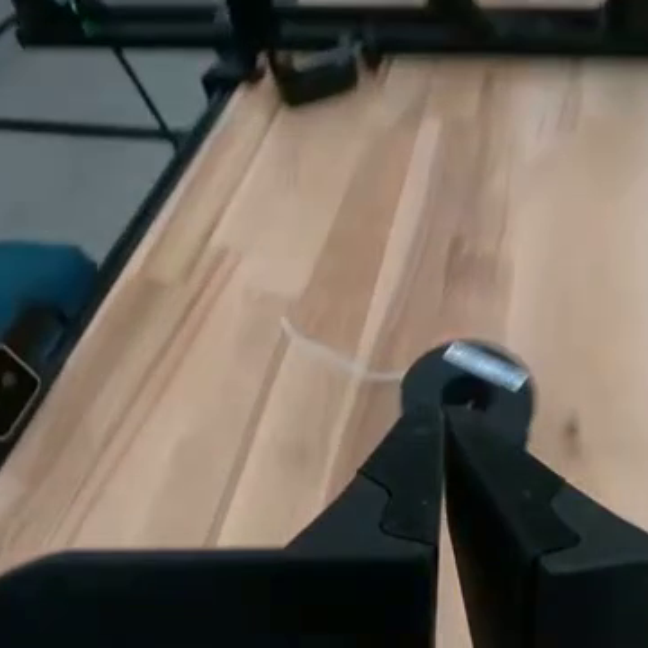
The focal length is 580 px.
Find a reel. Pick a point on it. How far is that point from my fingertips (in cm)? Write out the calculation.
Where the fingertips would meet: at (444, 426), depth ≈ 10.9 cm
Reel: at (474, 371), depth ≈ 29.9 cm
Forward = object depth - fingertip depth = 29.9 - 10.9 = 19.0 cm
Right of the fingertips ≈ 3.3 cm
Down from the fingertips ≈ 0.4 cm
Total distance = √(forward² + right² + down²) = √(19.0² + 3.3² + 0.4²) = 19.3 cm
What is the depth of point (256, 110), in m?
0.523
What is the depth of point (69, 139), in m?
1.846
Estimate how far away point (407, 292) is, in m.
0.380
